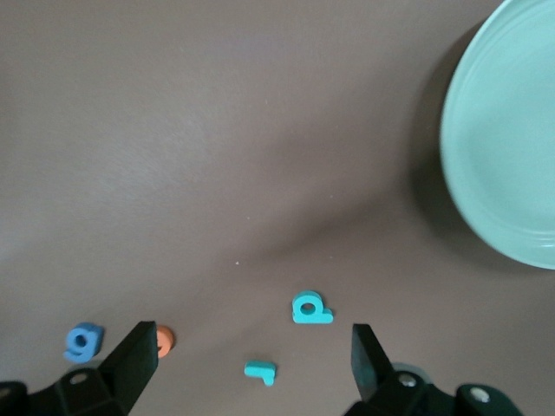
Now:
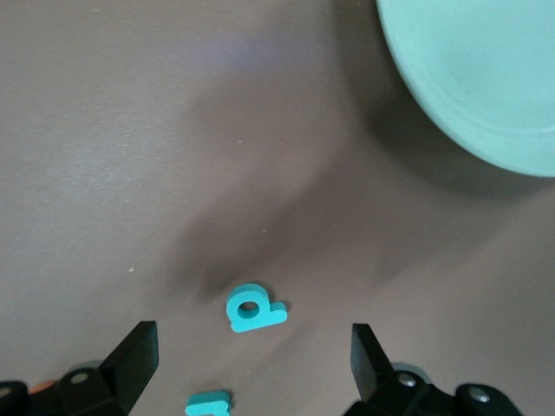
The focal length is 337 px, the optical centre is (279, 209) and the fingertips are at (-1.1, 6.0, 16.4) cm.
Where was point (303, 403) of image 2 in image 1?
[326, 387]
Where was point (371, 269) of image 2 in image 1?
[399, 301]
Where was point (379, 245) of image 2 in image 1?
[407, 285]
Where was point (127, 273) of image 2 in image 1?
[232, 265]
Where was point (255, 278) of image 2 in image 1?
[316, 288]
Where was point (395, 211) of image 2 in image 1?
[424, 263]
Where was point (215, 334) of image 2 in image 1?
[280, 320]
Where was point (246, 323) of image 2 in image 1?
[304, 318]
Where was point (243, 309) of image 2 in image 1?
[303, 308]
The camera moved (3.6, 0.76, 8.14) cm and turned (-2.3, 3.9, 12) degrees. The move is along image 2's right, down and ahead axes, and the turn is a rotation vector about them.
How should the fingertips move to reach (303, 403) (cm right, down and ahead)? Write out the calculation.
Match in image 1: (326, 387)
Lens distortion: small
Corrected for the turn = (326, 387) rotated by (2.3, -3.9, -12) degrees = (336, 358)
Disparity in y = 358 - 403 = -45 px
Pixels from centre = 358 - 209 = 149 px
Depth = (focal length * move down - pixels from centre * move ahead) / disparity = (337 * 0.76 - 149 * 8.14) / (-45) = (256.12 - 1212.86) / (-45) = -956.74 / (-45) = 21.3 cm
Right of the camera ~ 1.5 cm
Down from the camera ~ 12.5 cm
From the fingertips = (right, down, depth) - fingertips = (1.5, 12.5, 21.3) - (-1.1, 6.0, 16.4) = (2.6, 6.5, 4.9) cm
Is that point where the fingertips would close? no
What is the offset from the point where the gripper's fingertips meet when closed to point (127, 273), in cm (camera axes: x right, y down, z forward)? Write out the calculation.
Match in image 1: (232, 265)
Lens distortion: small
Corrected for the turn = (232, 265) rotated by (2.3, -3.9, -12) degrees = (220, 263)
Disparity in x = 220 - 127 = 93 px
Pixels from centre = 220 - 279 = -59 px
Depth = (focal length * move right - pixels from centre * move ahead) / disparity = (337 * 3.6 - (-59) * 8.14) / 93 = (1213.2 - (-480.26)) / 93 = 1693.46 / 93 = 18.2 cm
Right of the camera = (x - centre x) * depth / focal length = (127 - 279) * 18.2 / 337 = -8.2 cm
Down from the camera = (y - centre y) * depth / focal length = (273 - 209) * 18.2 / 337 = 3.5 cm
From the fingertips = (right, down, depth) - fingertips = (-8.2, 3.5, 18.2) - (-1.1, 6.0, 16.4) = (-7.1, -2.5, 1.8) cm
Is that point where the fingertips would close? no
